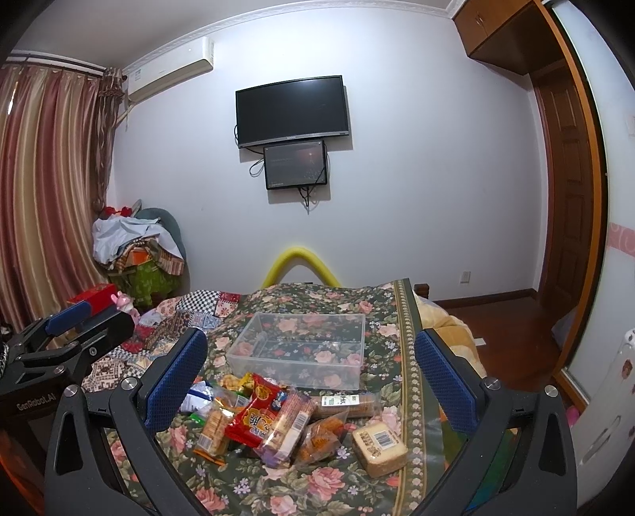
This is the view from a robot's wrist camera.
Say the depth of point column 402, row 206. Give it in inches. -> About 60.2 inches.
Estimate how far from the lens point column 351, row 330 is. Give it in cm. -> About 53.0 centimetres.
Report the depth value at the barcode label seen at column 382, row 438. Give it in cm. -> About 25.2 centimetres.
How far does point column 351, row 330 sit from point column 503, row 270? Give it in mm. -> About 1824 millimetres.
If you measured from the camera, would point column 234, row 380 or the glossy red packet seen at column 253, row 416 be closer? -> The glossy red packet seen at column 253, row 416.
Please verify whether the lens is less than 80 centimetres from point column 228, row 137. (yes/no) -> No.
